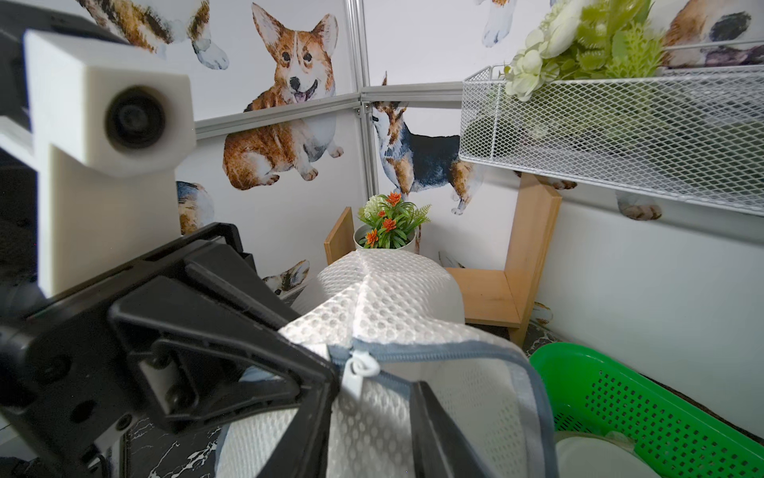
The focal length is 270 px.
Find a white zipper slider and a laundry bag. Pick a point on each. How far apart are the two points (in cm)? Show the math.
White zipper slider: at (362, 365), depth ≈ 9.0 cm
Laundry bag: at (380, 307), depth ≈ 10.1 cm
Offset in the image plane ≈ 1.7 cm
Depth offset = 10.1 − 9.0 = 1.1 cm
Distance = √(offset in the image plane² + depth offset²) = √(1.7² + 1.1²) = 2.0 cm
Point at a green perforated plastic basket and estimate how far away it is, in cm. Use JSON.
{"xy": [603, 399], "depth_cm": 39.2}
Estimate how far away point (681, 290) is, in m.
0.40
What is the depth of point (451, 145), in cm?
60.4
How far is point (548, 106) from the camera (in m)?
0.32
